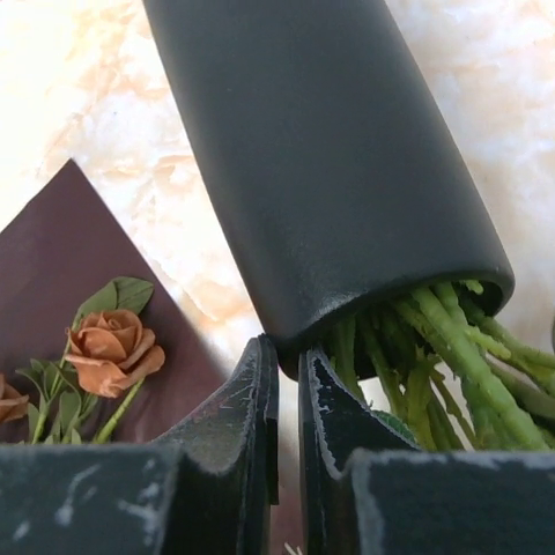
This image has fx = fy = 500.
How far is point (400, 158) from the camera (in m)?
0.141
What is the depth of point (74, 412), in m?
0.272
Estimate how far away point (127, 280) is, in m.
0.282
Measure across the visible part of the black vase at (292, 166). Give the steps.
Real size ≈ 7.9 cm
Endpoints: (211, 200), (437, 108)
Size in the image = √((437 − 211)² + (200 − 108)²) = 244 px
